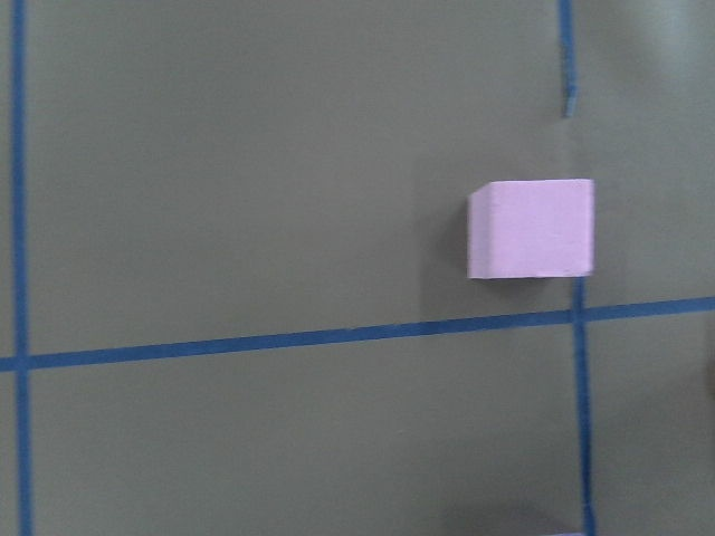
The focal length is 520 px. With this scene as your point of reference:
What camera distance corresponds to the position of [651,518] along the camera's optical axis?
37.1cm

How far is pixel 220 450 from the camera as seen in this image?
35.6cm

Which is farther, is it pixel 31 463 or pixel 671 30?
pixel 671 30

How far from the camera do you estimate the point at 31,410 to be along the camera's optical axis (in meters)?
0.35

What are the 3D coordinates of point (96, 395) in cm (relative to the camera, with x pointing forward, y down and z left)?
(35.2, 8.5, 17.7)

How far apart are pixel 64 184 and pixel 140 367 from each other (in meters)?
0.14

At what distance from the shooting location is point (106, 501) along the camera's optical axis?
0.35 meters

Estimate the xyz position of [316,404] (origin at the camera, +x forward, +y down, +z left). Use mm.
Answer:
(361, 94, 28)

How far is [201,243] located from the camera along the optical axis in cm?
35.7

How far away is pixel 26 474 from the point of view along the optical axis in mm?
349

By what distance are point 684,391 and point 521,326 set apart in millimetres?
129

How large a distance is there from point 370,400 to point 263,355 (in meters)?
0.08

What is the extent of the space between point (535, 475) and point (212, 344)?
9.64 inches

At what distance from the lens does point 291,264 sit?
36.1 centimetres

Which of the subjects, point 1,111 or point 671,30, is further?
point 671,30

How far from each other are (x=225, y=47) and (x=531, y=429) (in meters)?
0.34

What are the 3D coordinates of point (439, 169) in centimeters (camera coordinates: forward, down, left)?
(36.6, -7.1, -5.8)

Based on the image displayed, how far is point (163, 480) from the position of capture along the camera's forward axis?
354 mm

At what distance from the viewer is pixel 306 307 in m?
0.36

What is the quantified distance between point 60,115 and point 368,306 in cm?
24.7
